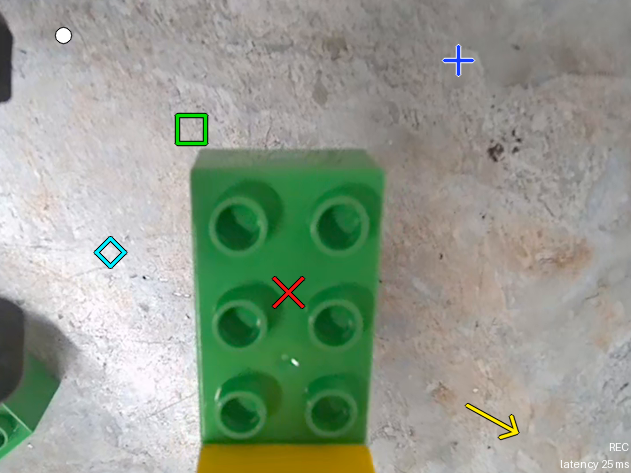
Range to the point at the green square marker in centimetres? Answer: 18.7cm
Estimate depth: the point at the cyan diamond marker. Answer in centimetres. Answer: 19.5cm
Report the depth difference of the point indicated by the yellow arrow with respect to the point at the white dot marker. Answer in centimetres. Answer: 5.5cm
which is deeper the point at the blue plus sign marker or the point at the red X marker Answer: the point at the blue plus sign marker
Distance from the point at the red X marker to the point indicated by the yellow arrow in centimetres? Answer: 16.5cm
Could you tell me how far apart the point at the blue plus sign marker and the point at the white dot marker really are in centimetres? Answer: 11.9cm
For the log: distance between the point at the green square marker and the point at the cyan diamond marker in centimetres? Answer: 4.7cm
